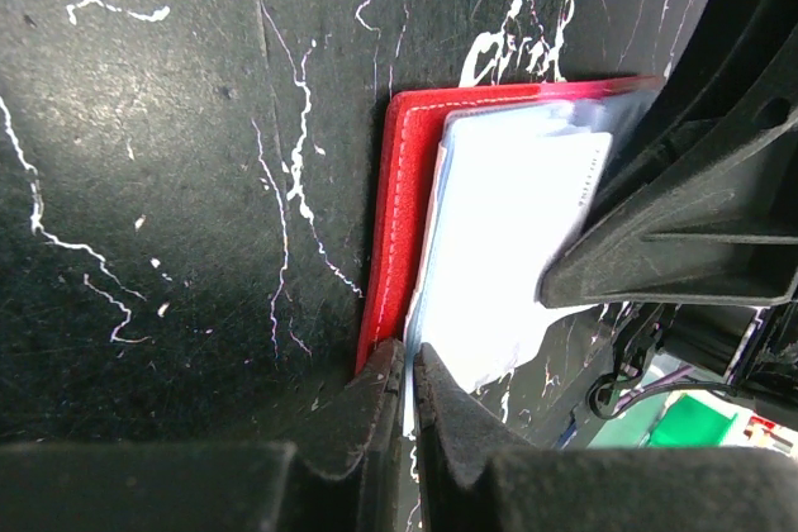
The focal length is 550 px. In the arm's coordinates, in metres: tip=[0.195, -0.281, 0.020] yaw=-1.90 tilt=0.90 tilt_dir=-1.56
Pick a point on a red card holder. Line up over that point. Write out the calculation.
Red card holder: pixel (418, 109)
Where the gripper would land: (390, 339)
Offset right in the image ≈ 0.007 m
Offset up in the image ≈ 0.063 m
Image right, in the arm's axes = (cos(yaw), sin(yaw)) = (cos(-1.90), sin(-1.90)) = (-0.323, -0.946)
Image up, in the arm's axes = (-sin(yaw), cos(yaw)) = (0.946, -0.323)
Move = offset right × image right + offset up × image up = 0.007 × (-0.323, -0.946) + 0.063 × (0.946, -0.323) = (0.057, -0.027) m
Goal = tip + move = (0.195, -0.281) + (0.057, -0.027) = (0.252, -0.308) m
Length of the move = √(0.057² + (-0.027)²) = 0.063 m
Lined up before the move (within 0.02 m)? 0.063 ≥ 0.02, so no
